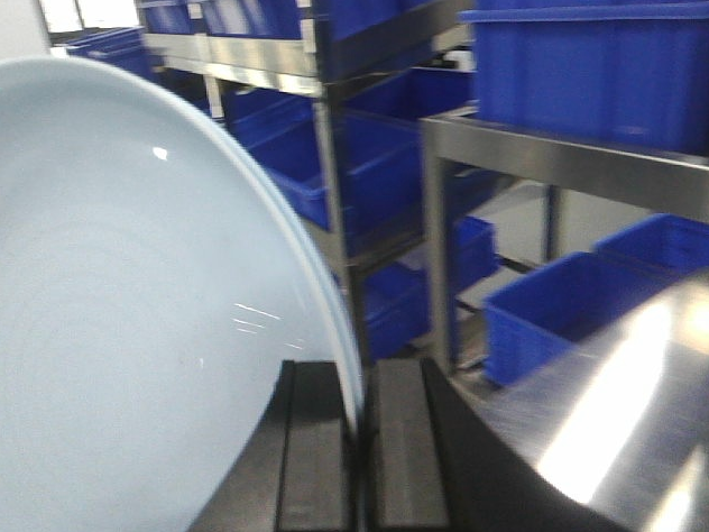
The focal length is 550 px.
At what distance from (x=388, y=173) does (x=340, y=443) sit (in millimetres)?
1230

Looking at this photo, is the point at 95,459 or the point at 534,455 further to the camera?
the point at 534,455

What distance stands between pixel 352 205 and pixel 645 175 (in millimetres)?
661

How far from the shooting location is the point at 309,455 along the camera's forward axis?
86 mm

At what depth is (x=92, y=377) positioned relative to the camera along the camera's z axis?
0.526ft

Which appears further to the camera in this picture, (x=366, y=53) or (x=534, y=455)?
(x=366, y=53)

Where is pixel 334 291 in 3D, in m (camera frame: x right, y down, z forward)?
(-0.004, 0.005, 0.121)

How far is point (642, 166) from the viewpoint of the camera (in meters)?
0.658

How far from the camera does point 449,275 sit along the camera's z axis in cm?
103.0

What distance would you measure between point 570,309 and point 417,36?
0.677 meters

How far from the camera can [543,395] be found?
1.251ft

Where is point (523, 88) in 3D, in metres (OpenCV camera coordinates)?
(0.244, -0.258, 0.803)

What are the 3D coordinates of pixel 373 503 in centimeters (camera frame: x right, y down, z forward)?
(0.3, 3.5, 8.5)

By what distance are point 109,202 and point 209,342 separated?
4.8 centimetres

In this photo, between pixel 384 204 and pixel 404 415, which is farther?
pixel 384 204

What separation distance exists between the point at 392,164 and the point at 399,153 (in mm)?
33

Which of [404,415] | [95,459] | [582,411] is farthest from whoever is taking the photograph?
[582,411]

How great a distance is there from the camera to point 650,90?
2.196 ft

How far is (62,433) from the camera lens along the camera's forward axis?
16.1 cm

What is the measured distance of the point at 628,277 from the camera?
1.143 m

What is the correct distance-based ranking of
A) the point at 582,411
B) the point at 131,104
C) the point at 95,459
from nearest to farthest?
the point at 131,104, the point at 95,459, the point at 582,411

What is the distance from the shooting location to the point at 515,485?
0.073 meters

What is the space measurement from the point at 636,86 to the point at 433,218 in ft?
1.239
